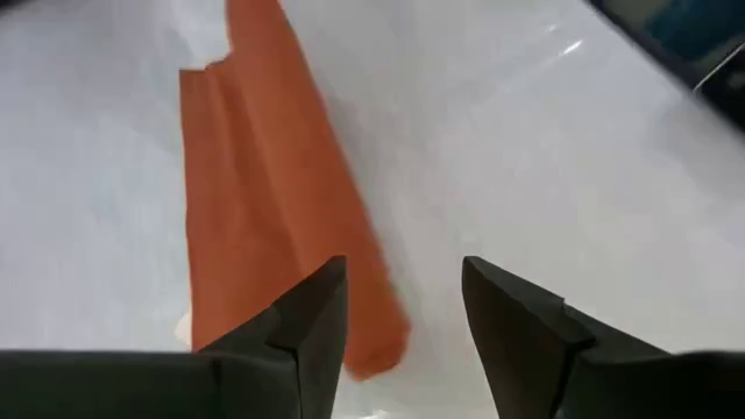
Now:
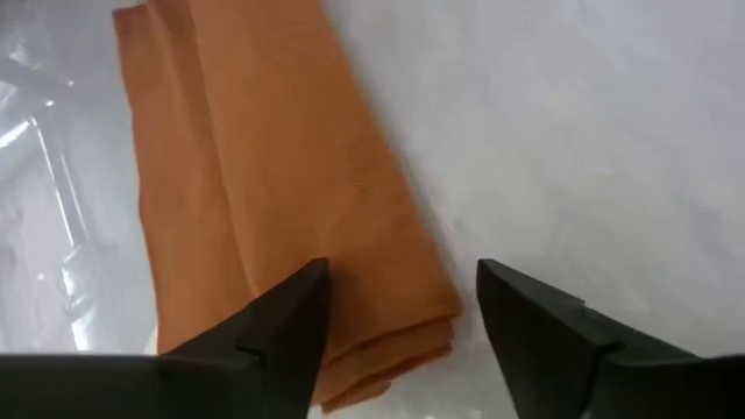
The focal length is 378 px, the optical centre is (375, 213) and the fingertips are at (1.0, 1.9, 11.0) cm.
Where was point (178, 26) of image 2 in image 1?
[231, 97]
